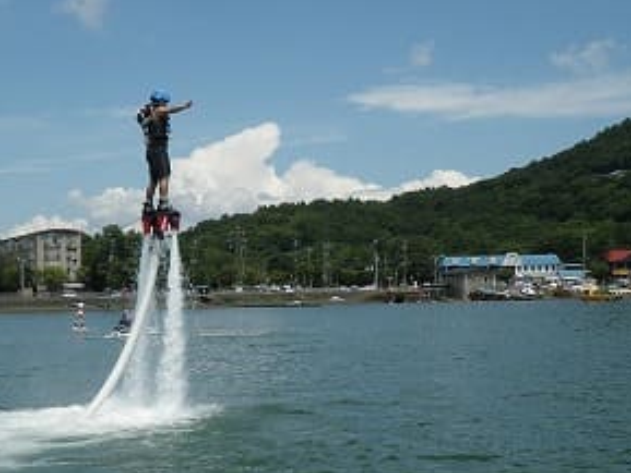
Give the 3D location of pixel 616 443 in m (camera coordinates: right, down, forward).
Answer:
(7.27, 5.01, 29.26)

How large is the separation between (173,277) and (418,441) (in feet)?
26.1

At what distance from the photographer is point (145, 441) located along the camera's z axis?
2767 centimetres

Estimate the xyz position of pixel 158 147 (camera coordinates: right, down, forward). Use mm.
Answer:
(-3308, -1876, 24233)

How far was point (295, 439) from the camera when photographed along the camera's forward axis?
29.2 metres

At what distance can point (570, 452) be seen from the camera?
91.1 ft

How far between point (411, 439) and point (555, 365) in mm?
27790

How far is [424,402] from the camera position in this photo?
39.1 m

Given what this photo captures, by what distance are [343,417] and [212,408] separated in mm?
4136

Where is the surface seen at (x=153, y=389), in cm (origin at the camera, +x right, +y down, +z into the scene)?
(-555, 523, 3986)

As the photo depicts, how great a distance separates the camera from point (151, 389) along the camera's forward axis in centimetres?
3998

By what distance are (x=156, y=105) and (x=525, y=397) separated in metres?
21.3

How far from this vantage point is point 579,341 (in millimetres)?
78414

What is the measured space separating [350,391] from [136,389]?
8.41 metres

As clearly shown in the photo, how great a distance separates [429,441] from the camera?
29.5m

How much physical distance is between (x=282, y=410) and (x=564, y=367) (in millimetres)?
22571

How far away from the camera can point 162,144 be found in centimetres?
2425

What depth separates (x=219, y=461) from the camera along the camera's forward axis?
1000 inches
